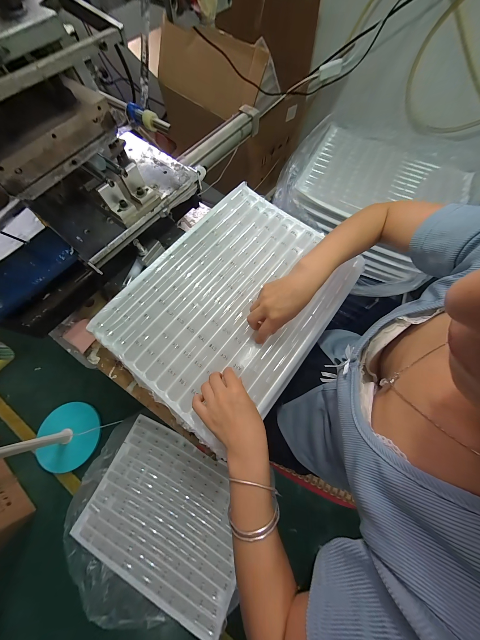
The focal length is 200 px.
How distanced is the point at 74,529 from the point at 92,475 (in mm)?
125

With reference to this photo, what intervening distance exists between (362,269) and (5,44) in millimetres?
553

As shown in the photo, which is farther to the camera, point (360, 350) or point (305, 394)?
point (305, 394)

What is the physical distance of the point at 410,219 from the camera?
28.9cm

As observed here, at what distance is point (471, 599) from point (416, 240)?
310mm

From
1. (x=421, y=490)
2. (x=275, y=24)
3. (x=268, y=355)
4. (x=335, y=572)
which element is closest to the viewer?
(x=421, y=490)

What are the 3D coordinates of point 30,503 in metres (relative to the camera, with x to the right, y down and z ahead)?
(-0.872, 0.762, 0.844)

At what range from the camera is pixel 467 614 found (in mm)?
102

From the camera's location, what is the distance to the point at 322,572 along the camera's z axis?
18.7 centimetres

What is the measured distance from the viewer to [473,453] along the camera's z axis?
125 millimetres

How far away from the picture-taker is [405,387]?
18.5cm

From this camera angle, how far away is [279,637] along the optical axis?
19.0 cm

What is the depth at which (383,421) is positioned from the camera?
0.201m

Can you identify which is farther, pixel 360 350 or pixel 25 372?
pixel 25 372

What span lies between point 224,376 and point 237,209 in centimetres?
36.8

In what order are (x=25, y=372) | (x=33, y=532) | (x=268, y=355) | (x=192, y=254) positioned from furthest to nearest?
(x=25, y=372), (x=33, y=532), (x=192, y=254), (x=268, y=355)

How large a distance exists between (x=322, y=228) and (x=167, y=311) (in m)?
0.542

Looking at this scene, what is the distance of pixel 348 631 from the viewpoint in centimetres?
15.1

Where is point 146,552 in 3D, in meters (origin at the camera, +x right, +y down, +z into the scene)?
(-0.253, 0.633, 0.553)

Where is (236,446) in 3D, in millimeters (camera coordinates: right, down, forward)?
(-5, 151, 243)

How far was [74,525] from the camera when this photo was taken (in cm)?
56.0

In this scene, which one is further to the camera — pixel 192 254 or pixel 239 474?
pixel 192 254

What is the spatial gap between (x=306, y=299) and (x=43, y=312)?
1.511ft
